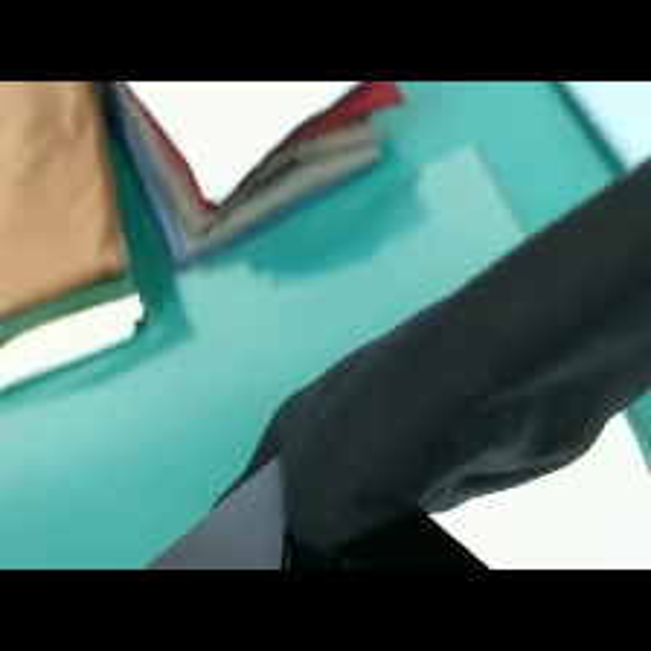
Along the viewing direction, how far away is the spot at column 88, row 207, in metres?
0.529 metres
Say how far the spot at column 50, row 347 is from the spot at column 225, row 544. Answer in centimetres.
44.5 centimetres
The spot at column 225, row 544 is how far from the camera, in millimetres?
112 millimetres
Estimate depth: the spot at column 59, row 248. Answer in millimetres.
512 millimetres
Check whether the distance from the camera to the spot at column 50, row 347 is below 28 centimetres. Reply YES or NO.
NO
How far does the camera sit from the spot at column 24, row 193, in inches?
20.5 inches
